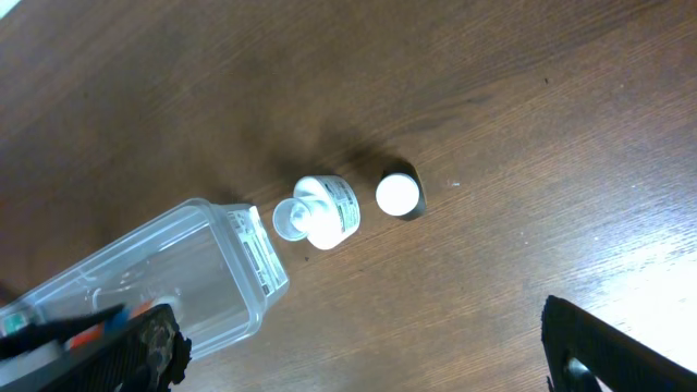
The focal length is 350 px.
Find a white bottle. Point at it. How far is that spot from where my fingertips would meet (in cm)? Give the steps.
Where the fingertips would meet: at (344, 324), depth ≈ 9.5 cm
White bottle: at (318, 216), depth ≈ 27.3 cm
Forward = object depth − fingertip depth = 27.3 − 9.5 = 17.8 cm
Right of the fingertips ≈ -2.0 cm
Down from the fingertips ≈ -1.8 cm
Distance = √(forward² + right² + down²) = √(17.8² + (-2.0)² + (-1.8)²) = 18.0 cm
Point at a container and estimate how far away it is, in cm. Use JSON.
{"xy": [194, 261], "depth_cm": 42.9}
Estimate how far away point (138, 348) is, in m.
0.075
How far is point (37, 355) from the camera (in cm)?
23.1
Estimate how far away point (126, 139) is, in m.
0.447
